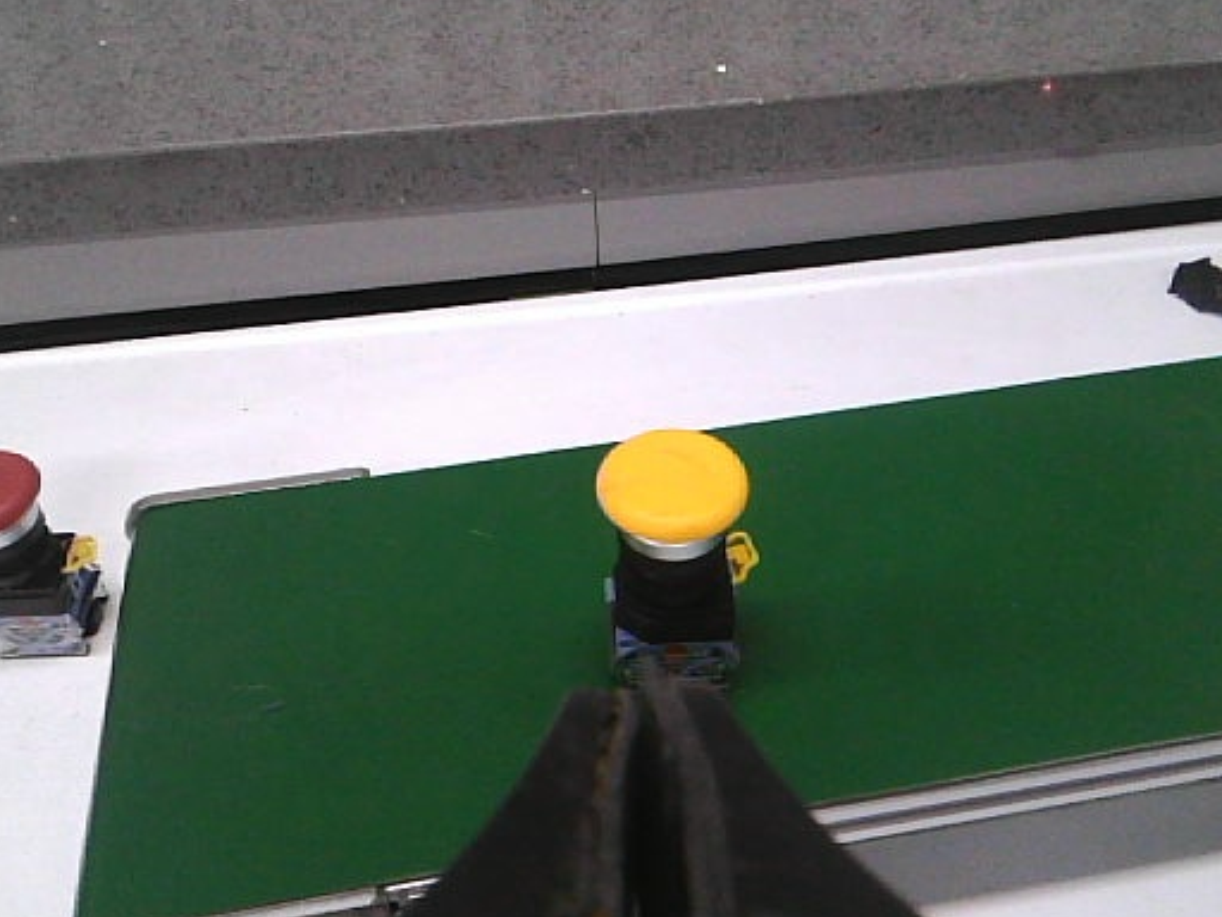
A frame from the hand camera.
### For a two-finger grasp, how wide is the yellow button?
1.5 inches

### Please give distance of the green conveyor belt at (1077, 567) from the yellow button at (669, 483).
6.0 inches

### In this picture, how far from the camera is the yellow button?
11.5 inches

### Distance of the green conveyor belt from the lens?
14.5 inches

